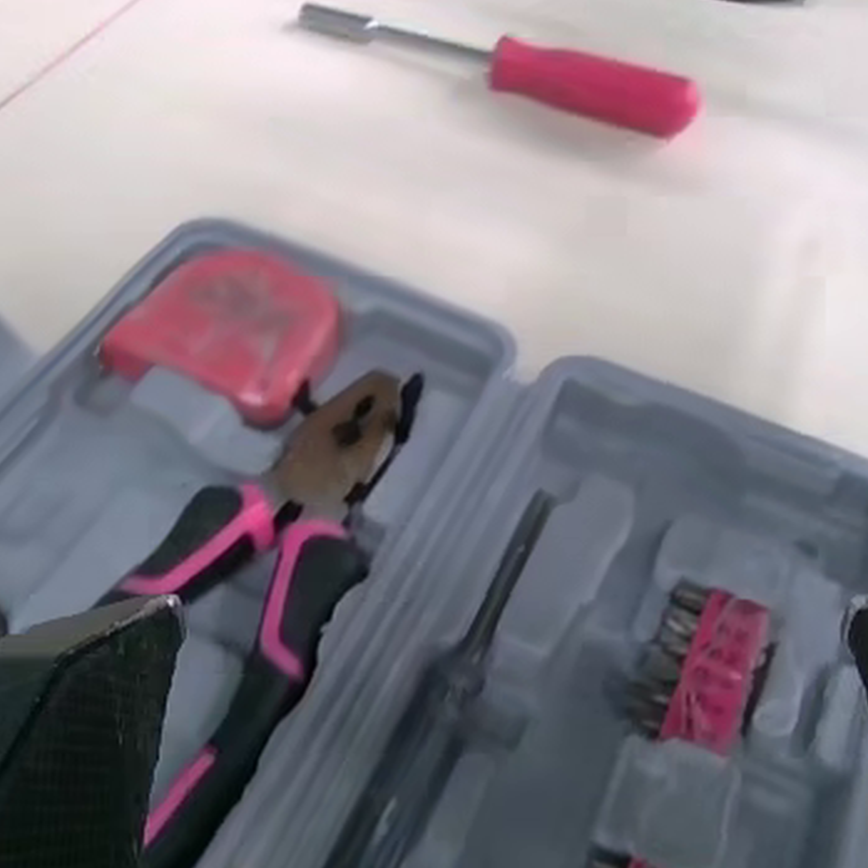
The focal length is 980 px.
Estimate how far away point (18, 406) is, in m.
0.27
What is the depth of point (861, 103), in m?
0.44
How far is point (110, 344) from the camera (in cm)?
28.3
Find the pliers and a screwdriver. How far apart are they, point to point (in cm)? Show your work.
Pliers: pixel (292, 511), depth ~ 25.9 cm
Screwdriver: pixel (585, 83), depth ~ 39.7 cm
Difference in the image plane ~ 20.4 cm
Depth difference = 39.7 - 25.9 = 13.8 cm
Total distance = sqrt(difference in the image plane**2 + depth difference**2) = sqrt(20.4**2 + 13.8**2) = 24.6 cm
